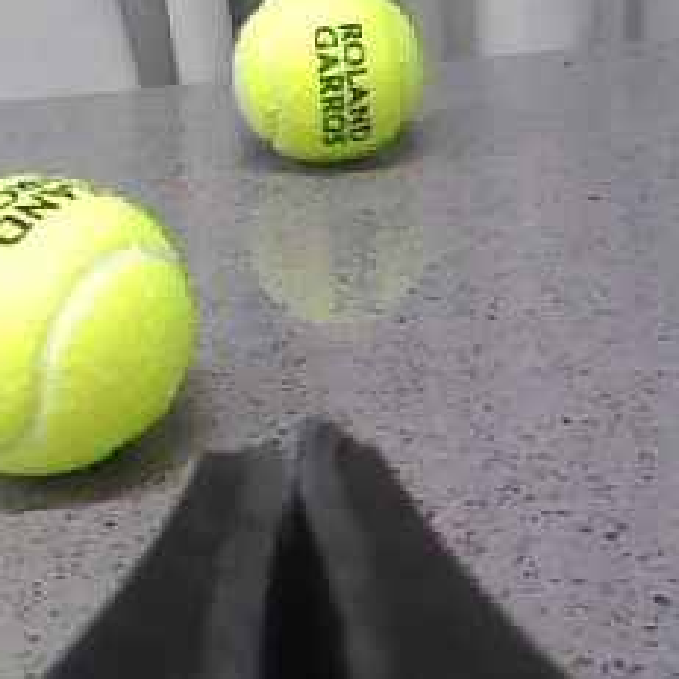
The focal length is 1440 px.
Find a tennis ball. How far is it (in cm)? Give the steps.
Location: (42, 321)
Edges: (38, 177), (38, 477)
Span in pixels = 477 − 177 = 300 px
True span ≈ 6.7 cm
Distance = focal length × true span / span in pixels = 1440 × 6.7 / 300 = 32.2 cm
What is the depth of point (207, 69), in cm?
66.5
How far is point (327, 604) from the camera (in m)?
0.09
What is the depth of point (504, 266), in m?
0.43
